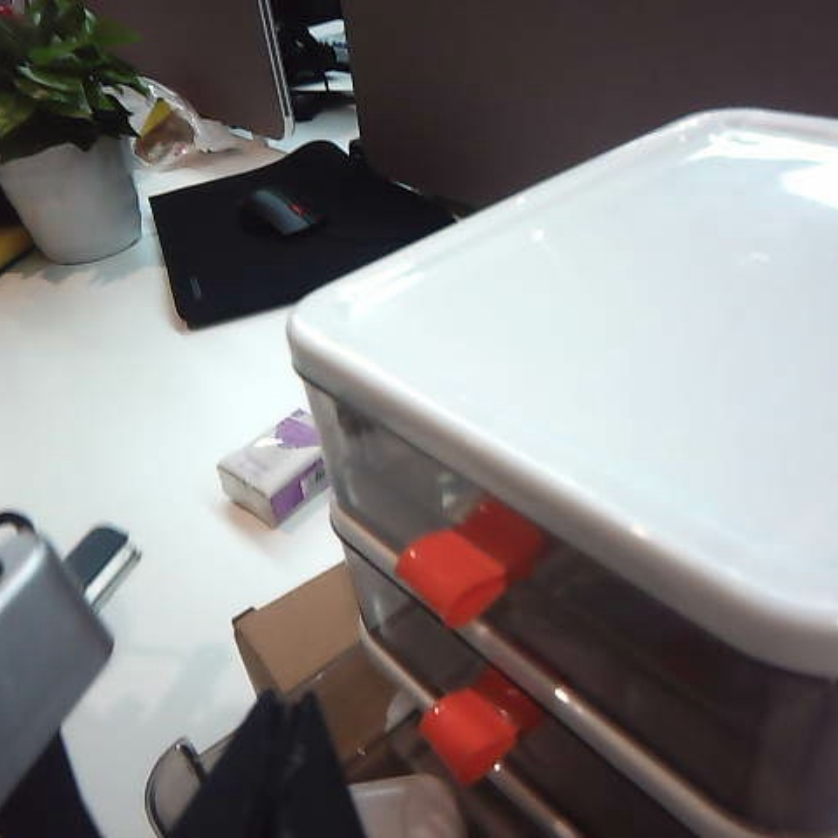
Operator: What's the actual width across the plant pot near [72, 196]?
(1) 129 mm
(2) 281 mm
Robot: (1) 129 mm
